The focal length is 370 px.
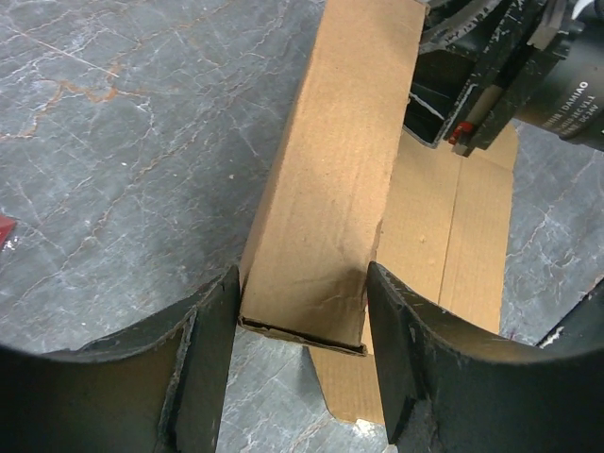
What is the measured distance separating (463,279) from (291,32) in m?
0.220

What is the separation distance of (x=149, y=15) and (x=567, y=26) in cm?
23.5

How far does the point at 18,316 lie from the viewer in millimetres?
186

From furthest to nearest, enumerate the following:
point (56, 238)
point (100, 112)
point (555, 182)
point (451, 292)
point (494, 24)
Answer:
point (555, 182)
point (451, 292)
point (100, 112)
point (56, 238)
point (494, 24)

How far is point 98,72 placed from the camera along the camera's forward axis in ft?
0.733

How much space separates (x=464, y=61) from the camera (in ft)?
0.594

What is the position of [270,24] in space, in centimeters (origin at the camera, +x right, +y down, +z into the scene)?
(-2.7, -14.8, 26.8)

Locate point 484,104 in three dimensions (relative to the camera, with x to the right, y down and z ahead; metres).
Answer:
(0.087, -0.061, 0.182)

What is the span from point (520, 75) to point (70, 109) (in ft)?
0.775

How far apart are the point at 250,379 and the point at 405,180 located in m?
0.169

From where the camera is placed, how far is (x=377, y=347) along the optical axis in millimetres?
126

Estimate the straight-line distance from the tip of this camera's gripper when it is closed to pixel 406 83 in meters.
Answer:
0.105

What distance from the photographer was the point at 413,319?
9.0 centimetres

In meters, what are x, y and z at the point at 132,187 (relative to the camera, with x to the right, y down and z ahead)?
(-0.103, -0.024, 0.216)

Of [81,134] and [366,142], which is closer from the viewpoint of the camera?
[366,142]

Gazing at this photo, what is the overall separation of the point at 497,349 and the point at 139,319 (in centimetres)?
18.9

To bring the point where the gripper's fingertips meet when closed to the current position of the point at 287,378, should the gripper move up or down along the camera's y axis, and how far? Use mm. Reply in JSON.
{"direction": "down", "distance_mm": 71}

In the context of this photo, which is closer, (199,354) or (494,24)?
(199,354)

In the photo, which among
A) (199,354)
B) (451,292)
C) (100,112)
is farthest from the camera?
(451,292)

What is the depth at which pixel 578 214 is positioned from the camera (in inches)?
12.89

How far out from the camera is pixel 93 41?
22.6 cm

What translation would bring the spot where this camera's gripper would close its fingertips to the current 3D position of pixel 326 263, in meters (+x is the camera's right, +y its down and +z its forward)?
(0.010, -0.005, -0.001)

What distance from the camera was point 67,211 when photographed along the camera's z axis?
203mm

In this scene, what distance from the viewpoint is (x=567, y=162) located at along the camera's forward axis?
336 mm

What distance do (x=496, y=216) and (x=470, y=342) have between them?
24.4 centimetres

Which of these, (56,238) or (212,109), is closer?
(56,238)

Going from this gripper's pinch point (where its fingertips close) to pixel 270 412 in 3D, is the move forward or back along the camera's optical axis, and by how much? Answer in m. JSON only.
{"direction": "forward", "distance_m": 0.064}
